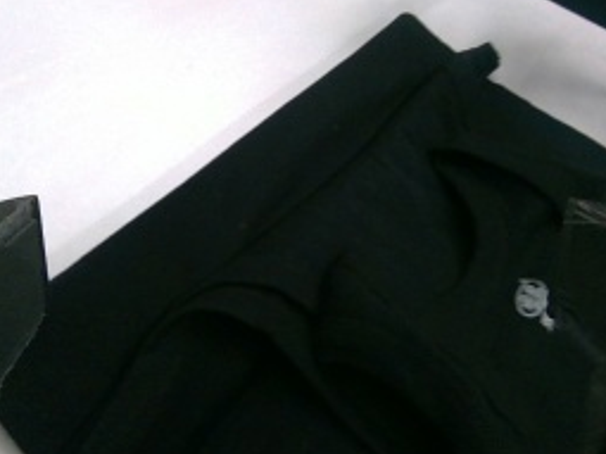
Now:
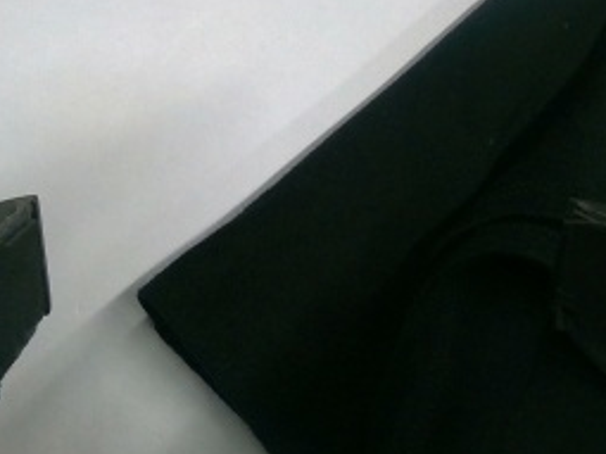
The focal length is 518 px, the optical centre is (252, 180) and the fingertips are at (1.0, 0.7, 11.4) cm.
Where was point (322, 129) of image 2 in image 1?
[119, 224]
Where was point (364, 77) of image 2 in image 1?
[164, 180]
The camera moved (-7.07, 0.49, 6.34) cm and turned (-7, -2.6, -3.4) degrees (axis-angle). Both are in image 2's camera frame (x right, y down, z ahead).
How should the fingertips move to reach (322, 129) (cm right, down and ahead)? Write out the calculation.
Match in image 1: (119, 224)
Lens distortion: small
Without the rotation = (119, 224) rotated by (7, 2.6, 3.4) degrees = (144, 153)
Disparity in x = 144 − 322 = -178 px
Pixels from centre = 144 − 252 = -108 px
Depth = (focal length × move right − pixels from centre × move ahead) / disparity = (518 × (-7.07) − (-108) × 6.34) / (-178) = (-3662.26 − (-684.72)) / (-178) = -2977.54 / (-178) = 16.7 cm
Right of the camera = (x − centre x) × depth / focal length = (322 − 252) × 16.7 / 518 = 2.3 cm
Down from the camera = (y − centre y) × depth / focal length = (129 − 180) × 16.7 / 518 = -1.6 cm
Offset = (right, down, depth) − fingertips = (2.3, -1.6, 16.7) − (1.0, 0.7, 11.4) = (1.3, -2.3, 5.3) cm
Between the fingers? no
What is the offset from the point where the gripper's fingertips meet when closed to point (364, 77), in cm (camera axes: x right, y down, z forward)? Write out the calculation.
Match in image 1: (164, 180)
Lens distortion: small
Without the rotation = (164, 180) rotated by (7, 2.6, 3.4) degrees = (189, 112)
Disparity in x = 189 − 364 = -175 px
Pixels from centre = 189 − 252 = -63 px
Depth = (focal length × move right − pixels from centre × move ahead) / disparity = (518 × (-7.07) − (-63) × 6.34) / (-175) = (-3662.26 − (-399.42)) / (-175) = -3262.84 / (-175) = 18.6 cm
Right of the camera = (x − centre x) × depth / focal length = (364 − 252) × 18.6 / 518 = 4.0 cm
Down from the camera = (y − centre y) × depth / focal length = (77 − 180) × 18.6 / 518 = -3.7 cm
Offset = (right, down, depth) − fingertips = (4.0, -3.7, 18.6) − (1.0, 0.7, 11.4) = (3.0, -4.4, 7.2) cm
Between the fingers? no
